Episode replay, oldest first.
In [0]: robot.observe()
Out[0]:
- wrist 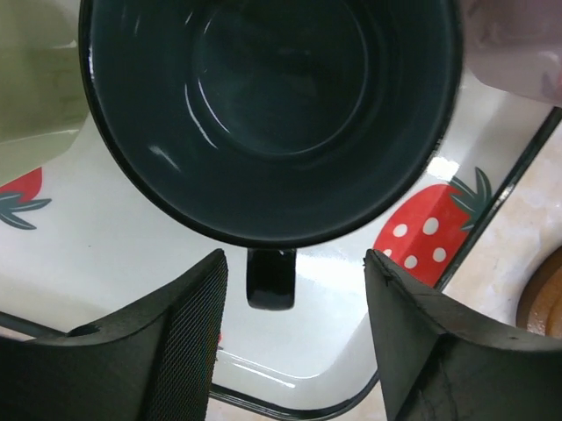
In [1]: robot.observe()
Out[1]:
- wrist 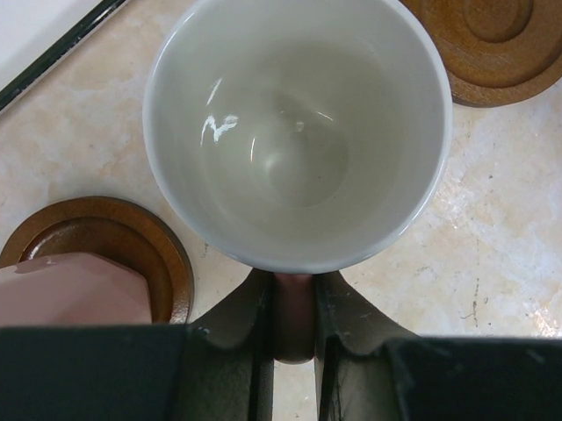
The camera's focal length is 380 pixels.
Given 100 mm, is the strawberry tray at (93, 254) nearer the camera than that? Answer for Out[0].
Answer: no
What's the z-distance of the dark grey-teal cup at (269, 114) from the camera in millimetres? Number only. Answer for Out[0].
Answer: 167
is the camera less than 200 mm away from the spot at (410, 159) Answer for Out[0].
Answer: yes
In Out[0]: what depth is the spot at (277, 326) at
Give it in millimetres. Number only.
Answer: 220
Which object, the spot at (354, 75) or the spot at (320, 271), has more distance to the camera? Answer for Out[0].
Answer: spot at (320, 271)
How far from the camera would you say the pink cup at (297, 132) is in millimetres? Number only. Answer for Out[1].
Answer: 140
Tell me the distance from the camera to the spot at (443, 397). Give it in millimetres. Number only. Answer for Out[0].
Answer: 69
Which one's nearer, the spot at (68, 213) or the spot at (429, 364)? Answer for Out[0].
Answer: spot at (429, 364)
